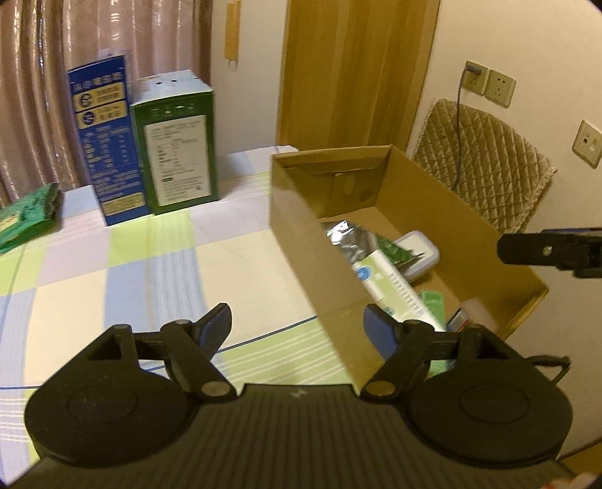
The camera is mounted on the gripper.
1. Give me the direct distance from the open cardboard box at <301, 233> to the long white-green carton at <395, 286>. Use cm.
11.9 cm.
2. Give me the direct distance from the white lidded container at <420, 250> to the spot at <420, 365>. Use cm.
31.9 cm.
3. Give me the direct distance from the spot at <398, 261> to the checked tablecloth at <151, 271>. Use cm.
33.9 cm.
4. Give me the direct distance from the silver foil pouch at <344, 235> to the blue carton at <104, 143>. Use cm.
38.3 cm.
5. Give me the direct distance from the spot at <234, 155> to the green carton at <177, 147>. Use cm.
24.9 cm.
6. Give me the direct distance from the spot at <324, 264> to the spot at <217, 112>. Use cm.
113.7 cm.
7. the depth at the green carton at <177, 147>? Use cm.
39.0 cm.
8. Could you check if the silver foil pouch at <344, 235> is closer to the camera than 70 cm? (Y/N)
Y.
